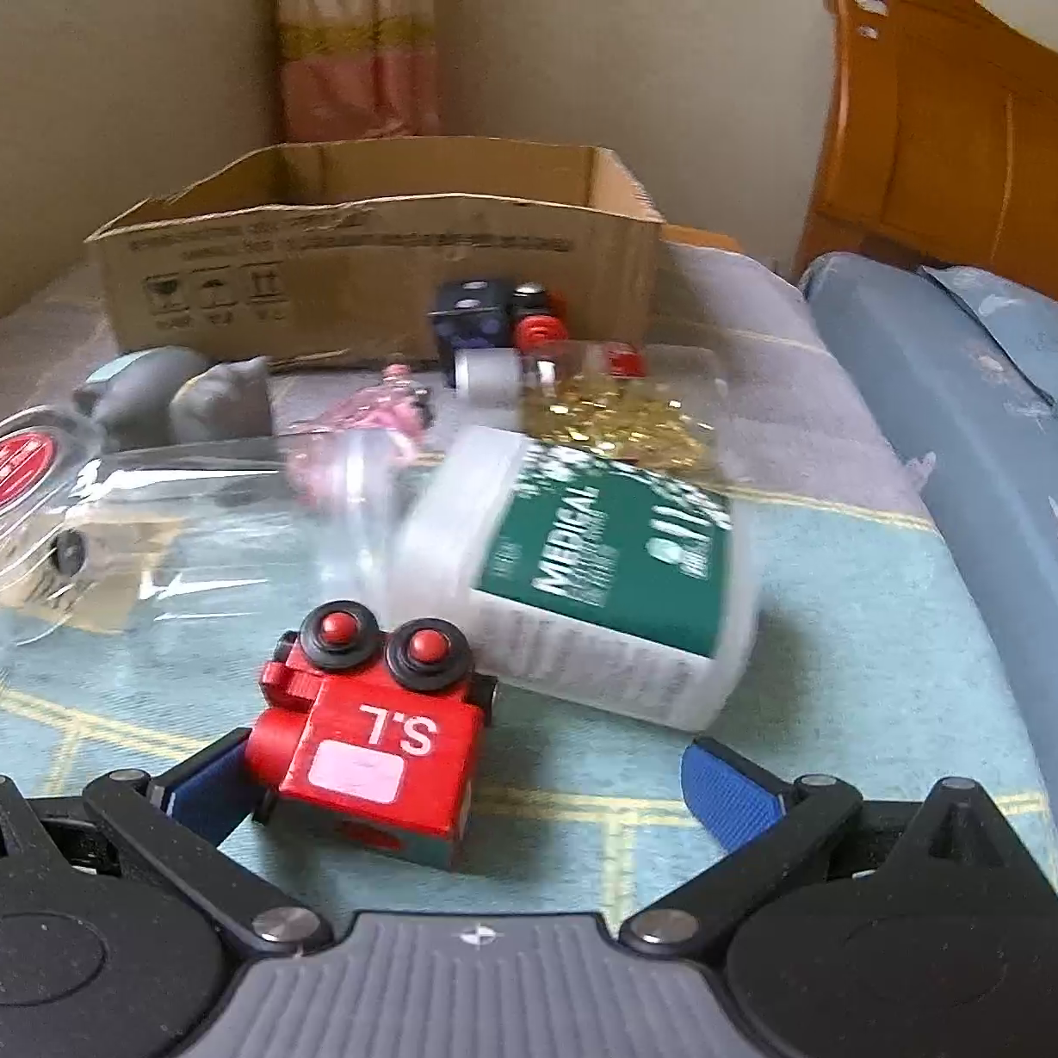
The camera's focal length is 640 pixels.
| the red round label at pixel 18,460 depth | 17cm. |
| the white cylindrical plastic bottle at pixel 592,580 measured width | 8cm. |
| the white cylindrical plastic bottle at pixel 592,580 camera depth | 14cm. |
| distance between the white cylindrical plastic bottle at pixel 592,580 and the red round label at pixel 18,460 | 18cm. |
